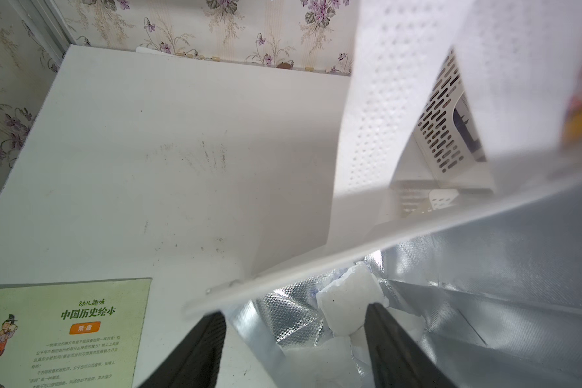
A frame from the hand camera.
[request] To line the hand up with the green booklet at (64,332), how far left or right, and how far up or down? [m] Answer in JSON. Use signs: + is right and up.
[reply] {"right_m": -0.271, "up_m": -0.167}
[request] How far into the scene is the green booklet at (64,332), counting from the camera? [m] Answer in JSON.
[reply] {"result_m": 0.255}
